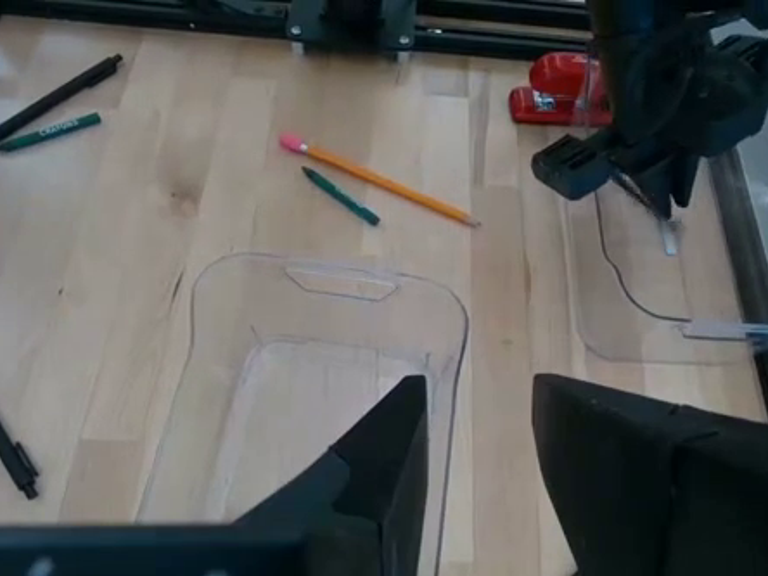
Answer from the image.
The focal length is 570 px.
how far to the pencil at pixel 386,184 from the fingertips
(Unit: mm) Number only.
424
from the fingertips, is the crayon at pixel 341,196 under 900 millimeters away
Yes.
